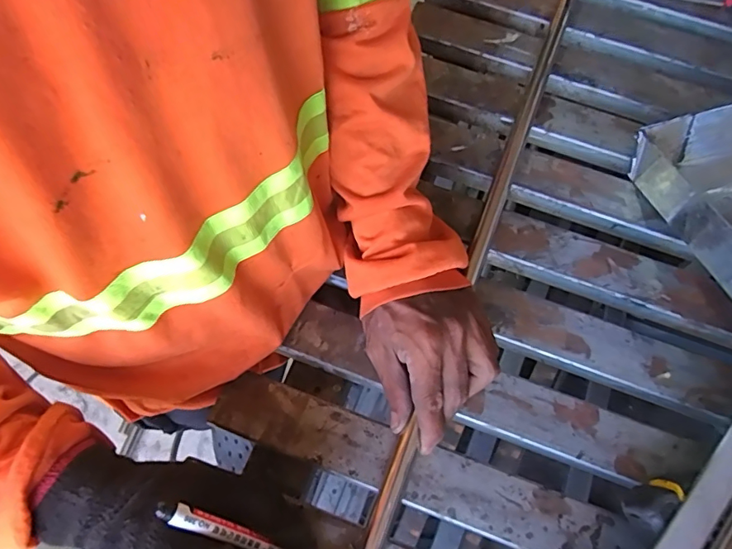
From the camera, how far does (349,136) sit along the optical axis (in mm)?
357

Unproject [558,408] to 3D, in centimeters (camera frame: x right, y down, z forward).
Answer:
(15.7, 10.9, 38.2)

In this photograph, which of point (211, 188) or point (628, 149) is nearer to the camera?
point (211, 188)

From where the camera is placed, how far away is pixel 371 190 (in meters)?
0.365

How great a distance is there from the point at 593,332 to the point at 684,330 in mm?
90

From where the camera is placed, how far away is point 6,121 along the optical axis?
16.8 cm

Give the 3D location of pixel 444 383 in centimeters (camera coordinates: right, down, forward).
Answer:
(5.8, 8.0, 35.0)

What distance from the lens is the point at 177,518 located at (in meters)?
0.271

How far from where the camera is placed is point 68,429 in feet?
1.013

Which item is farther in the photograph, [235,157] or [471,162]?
[471,162]

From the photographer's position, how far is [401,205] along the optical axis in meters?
0.370

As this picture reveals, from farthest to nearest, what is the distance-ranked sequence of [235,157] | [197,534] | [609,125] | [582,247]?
[609,125], [582,247], [197,534], [235,157]

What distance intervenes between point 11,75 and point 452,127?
0.399 metres

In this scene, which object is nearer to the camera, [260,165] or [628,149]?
[260,165]

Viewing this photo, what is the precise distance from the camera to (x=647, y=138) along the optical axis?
440mm

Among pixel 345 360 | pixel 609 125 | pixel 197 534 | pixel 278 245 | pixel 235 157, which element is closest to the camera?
pixel 235 157

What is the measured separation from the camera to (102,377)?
0.360 meters

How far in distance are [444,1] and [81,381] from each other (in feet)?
1.794

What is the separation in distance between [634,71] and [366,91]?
1.243 feet

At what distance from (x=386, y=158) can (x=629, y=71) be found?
1.194ft

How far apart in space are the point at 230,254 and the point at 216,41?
130 millimetres

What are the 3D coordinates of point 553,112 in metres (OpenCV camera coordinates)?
(0.196, -0.167, 0.508)

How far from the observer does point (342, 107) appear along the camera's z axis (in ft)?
1.144
